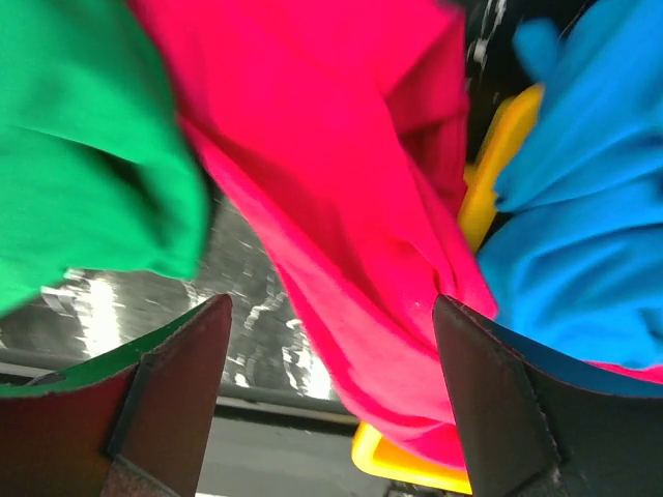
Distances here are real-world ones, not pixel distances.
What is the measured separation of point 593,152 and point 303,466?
0.35 m

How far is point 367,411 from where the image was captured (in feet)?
0.69

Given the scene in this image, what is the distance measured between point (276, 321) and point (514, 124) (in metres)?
0.20

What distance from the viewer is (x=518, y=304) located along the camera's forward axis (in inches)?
6.22

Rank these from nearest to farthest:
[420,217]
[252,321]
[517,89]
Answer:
[420,217] < [517,89] < [252,321]

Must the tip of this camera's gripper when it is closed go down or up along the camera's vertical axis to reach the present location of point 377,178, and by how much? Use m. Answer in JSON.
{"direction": "up", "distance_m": 0.053}

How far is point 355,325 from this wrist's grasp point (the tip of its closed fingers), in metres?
0.04

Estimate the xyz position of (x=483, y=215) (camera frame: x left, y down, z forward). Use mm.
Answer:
(-60, -15, 166)

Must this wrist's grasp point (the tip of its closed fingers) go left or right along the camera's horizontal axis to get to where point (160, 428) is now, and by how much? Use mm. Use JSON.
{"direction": "left", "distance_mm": 37}

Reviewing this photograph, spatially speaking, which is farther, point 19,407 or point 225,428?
point 225,428

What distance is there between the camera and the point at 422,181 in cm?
17.2

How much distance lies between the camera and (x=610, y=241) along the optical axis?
142 mm

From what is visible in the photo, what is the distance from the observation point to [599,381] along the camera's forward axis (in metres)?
0.07

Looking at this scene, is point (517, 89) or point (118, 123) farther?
point (517, 89)

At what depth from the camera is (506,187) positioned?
0.15 metres

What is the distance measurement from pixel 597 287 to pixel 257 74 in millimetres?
167

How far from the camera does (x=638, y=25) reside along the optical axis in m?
0.11

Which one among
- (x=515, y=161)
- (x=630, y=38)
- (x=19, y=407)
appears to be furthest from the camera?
(x=515, y=161)

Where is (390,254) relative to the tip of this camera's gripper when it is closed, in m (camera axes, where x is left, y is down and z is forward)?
(-0.026, -0.019, 0.032)

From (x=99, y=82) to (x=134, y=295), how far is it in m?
0.17

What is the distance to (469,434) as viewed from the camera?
0.11 meters

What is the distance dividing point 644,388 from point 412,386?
0.461ft

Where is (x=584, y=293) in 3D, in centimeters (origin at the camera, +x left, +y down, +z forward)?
(-9.3, 1.5, 15.0)

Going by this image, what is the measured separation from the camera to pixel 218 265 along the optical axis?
260mm

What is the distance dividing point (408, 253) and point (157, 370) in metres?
0.12

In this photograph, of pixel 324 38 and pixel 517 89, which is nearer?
pixel 324 38

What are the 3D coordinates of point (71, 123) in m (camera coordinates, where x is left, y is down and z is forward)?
(0.101, -0.050, 0.154)
